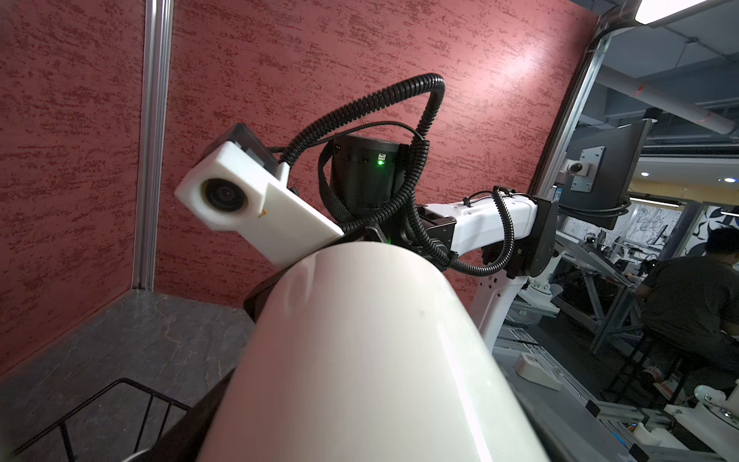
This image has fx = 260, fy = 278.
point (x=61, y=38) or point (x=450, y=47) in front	point (x=61, y=38)
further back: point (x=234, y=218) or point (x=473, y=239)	point (x=473, y=239)
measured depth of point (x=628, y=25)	60.8 centimeters
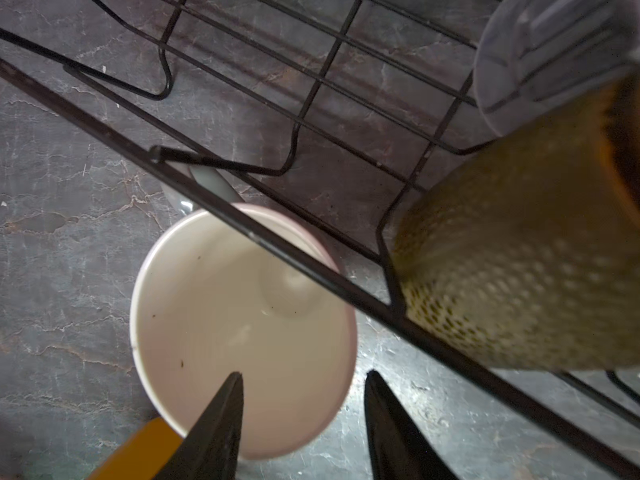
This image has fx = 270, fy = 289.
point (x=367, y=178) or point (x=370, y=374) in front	point (x=370, y=374)
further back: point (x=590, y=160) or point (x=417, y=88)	point (x=417, y=88)
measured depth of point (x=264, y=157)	18.4 centimeters
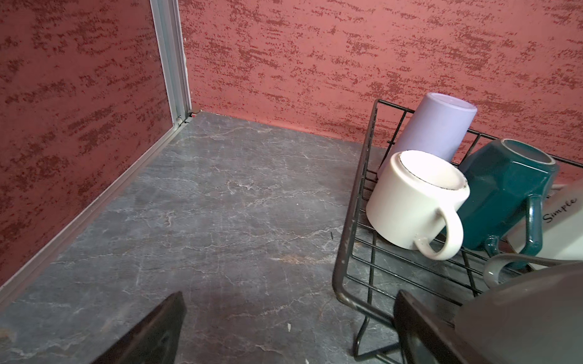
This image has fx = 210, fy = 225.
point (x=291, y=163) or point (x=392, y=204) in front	point (x=392, y=204)
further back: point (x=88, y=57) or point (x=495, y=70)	point (x=495, y=70)
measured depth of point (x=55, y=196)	25.7 centimeters
